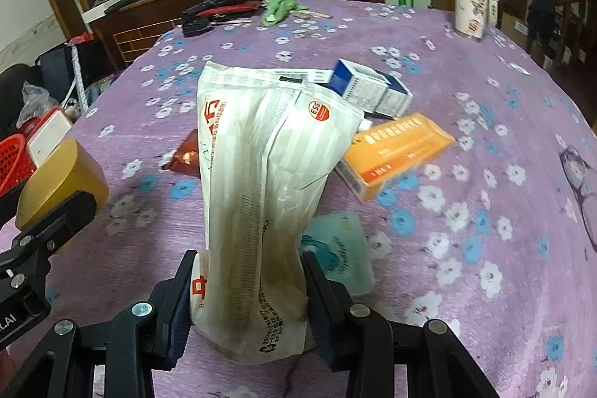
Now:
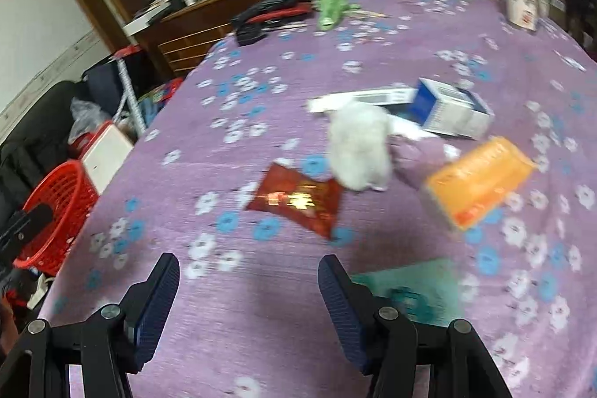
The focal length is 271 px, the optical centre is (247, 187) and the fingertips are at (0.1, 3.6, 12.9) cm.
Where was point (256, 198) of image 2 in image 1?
[175, 162]
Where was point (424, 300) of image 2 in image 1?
[327, 248]
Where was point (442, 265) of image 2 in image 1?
[347, 217]
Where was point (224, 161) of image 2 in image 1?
[153, 133]
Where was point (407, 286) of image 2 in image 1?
[308, 234]
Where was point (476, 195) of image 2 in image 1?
[385, 158]
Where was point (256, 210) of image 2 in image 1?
[174, 173]
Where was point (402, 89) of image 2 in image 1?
[322, 70]
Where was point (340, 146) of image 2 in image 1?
[253, 114]
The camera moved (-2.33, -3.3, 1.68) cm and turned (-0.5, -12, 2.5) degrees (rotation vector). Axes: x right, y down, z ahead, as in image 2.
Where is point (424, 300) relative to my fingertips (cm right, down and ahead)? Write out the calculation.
Match in image 1: (327, 248)
Lens distortion: too large to triangulate
Depth ≈ 11.9 cm
Right of the camera ≈ 10.0 cm
Down from the camera ≈ 6.4 cm
From the fingertips = (right, down, depth) − fingertips = (10.0, 6.4, 11.9) − (0.1, 3.6, 12.9) = (9.9, 2.8, -1.0) cm
If I closed now, would that point be between the fingertips? no
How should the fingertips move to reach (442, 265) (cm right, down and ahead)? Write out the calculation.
Match in image 1: (347, 217)
Lens distortion: too large to triangulate
Depth ≈ 12.8 cm
Right of the camera ≈ 11.8 cm
Down from the camera ≈ 4.7 cm
From the fingertips = (right, down, depth) − fingertips = (11.8, 4.7, 12.8) − (0.1, 3.6, 12.9) = (11.7, 1.1, -0.1) cm
If I closed now, would that point be between the fingertips? no
